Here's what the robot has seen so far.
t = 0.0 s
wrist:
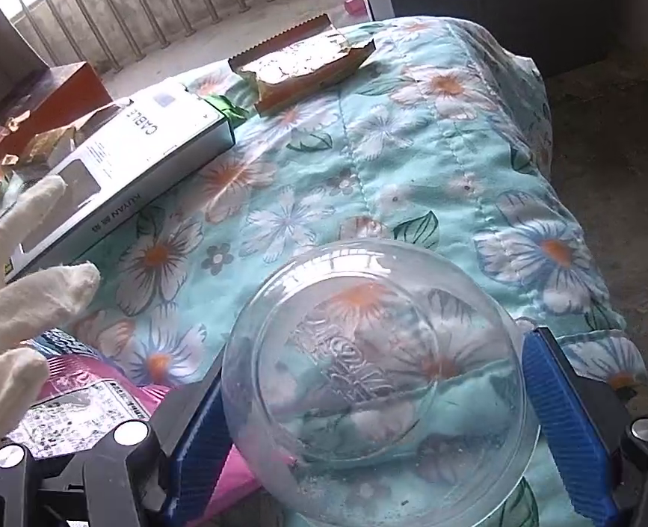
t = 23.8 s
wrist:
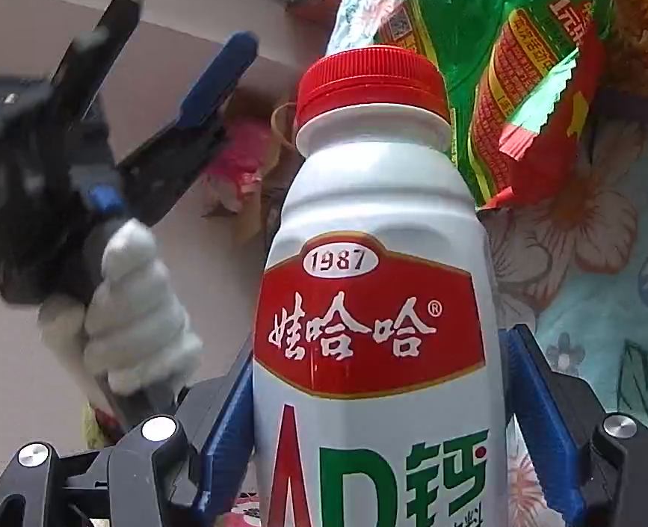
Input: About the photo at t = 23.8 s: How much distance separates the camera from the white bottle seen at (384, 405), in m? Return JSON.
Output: {"result_m": 0.081}
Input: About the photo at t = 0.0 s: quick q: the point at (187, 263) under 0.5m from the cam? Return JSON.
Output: {"result": true}
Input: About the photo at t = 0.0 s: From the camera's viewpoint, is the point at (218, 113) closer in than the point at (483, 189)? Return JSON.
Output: {"result": false}
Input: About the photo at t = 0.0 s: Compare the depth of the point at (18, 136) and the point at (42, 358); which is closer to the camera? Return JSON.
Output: {"result": "point at (42, 358)"}
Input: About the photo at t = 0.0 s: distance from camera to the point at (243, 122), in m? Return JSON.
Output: {"result_m": 0.315}
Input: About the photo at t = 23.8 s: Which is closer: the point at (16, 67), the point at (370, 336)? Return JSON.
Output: {"result": "point at (370, 336)"}
